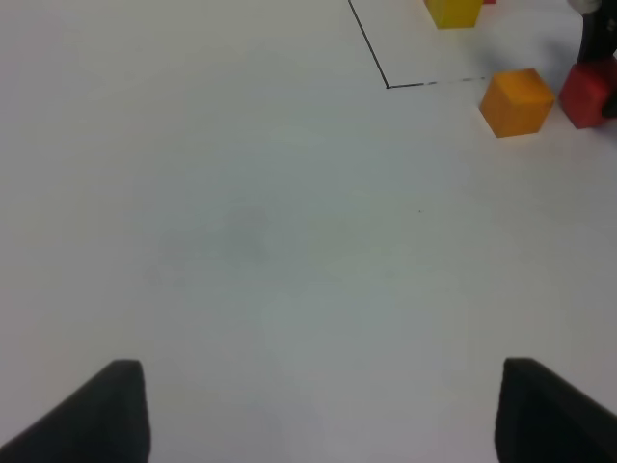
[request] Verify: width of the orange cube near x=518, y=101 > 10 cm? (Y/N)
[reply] N.
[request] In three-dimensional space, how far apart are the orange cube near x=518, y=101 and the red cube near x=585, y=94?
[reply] 6.4 cm.
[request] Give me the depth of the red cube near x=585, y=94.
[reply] 49.7 cm.
